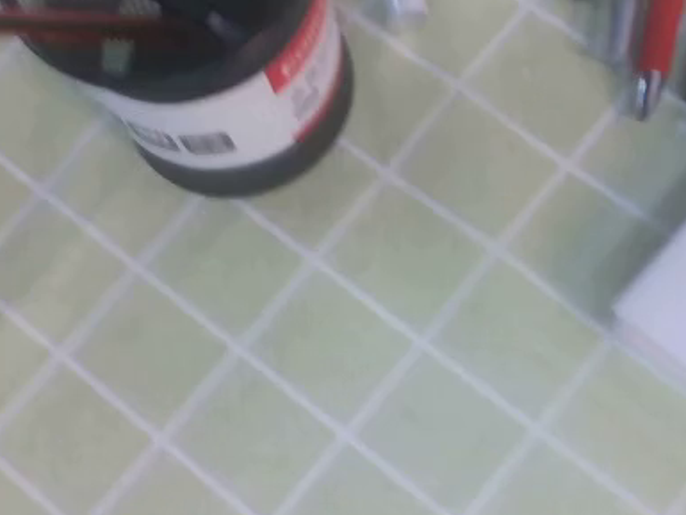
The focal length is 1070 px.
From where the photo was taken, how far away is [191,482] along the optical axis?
0.35 metres

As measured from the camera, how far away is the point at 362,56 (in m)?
0.39

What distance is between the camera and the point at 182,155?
0.34 m

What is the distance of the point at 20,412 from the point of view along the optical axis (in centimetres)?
36.9

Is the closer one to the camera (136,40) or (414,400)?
(136,40)

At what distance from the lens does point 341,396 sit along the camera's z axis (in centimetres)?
35.4

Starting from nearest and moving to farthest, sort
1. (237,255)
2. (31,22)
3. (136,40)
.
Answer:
(31,22), (136,40), (237,255)

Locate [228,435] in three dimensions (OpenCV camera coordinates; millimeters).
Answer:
(-38, 59, 356)

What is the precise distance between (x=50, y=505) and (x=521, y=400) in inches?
6.28

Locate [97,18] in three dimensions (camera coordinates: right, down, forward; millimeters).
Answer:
(-68, -66, 306)

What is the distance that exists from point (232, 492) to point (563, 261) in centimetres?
13.4

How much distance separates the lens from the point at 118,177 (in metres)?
0.39

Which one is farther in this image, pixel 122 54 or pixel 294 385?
pixel 294 385

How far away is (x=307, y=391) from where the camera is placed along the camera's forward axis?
35.7 centimetres

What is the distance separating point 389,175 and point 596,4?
0.09 m

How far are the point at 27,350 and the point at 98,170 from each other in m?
0.07

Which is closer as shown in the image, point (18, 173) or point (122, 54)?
point (122, 54)

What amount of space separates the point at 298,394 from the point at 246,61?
11.6 centimetres

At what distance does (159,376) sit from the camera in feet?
1.20

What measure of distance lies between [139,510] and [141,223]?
10.0 cm

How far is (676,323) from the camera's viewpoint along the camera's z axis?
0.32 meters

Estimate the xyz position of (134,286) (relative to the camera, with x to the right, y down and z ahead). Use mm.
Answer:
(-73, 10, 377)

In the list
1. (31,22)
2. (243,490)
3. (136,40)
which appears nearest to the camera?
(31,22)
